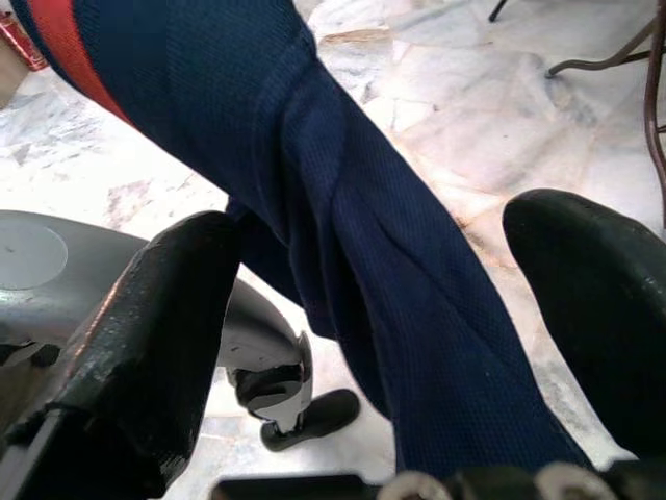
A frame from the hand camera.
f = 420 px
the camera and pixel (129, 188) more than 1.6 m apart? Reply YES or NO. NO
